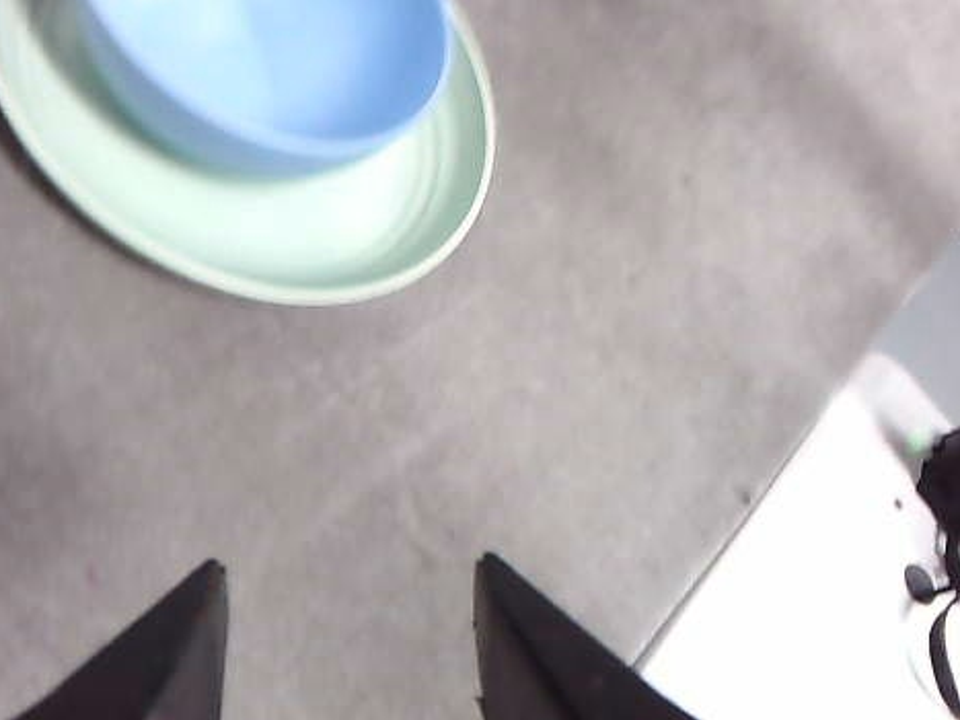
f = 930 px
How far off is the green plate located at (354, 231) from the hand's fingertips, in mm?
~261 millimetres
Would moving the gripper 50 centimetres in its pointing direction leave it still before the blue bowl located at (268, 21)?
Nope
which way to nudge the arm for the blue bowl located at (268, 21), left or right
Left
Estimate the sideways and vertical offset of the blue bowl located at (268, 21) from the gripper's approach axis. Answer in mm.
36 millimetres left and 67 millimetres up
